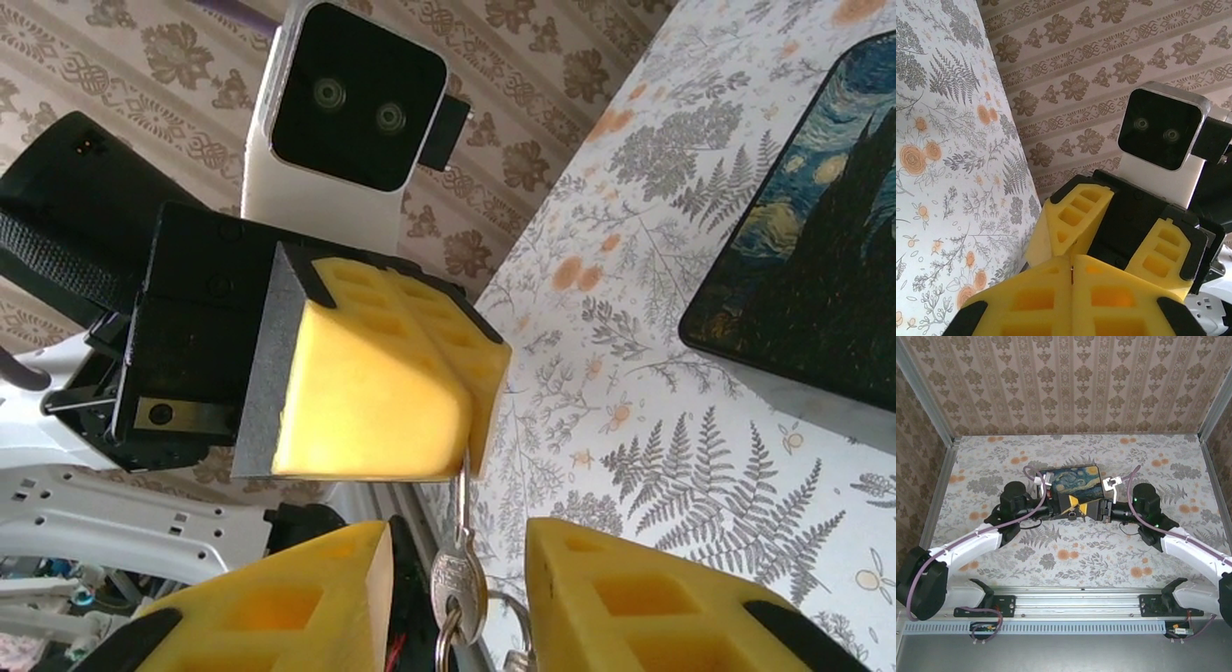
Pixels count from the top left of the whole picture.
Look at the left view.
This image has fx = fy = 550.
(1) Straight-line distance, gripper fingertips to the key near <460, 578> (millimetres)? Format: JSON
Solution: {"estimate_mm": 6}
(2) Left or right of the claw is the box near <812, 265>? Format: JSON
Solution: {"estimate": "right"}
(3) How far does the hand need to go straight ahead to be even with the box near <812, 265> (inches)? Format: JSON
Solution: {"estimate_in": 6.0}
